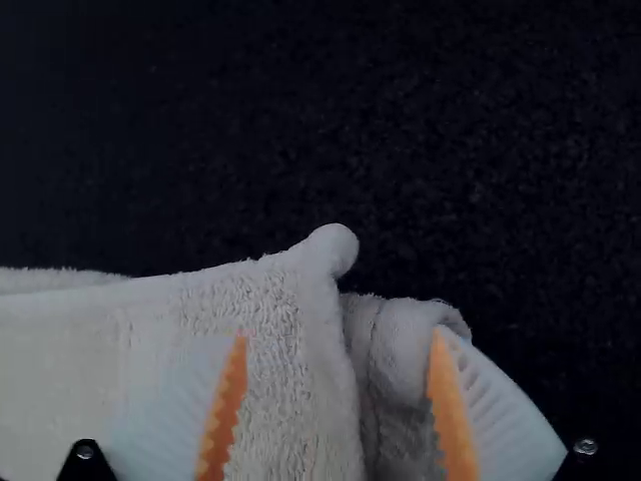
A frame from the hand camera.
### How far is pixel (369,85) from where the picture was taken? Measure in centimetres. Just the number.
17.5

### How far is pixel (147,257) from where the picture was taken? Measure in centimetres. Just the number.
19.7

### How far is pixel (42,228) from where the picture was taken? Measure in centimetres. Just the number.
22.8

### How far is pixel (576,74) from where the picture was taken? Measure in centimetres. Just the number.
14.8

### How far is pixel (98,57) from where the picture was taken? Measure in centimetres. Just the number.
24.0

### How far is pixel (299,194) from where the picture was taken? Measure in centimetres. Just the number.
17.7

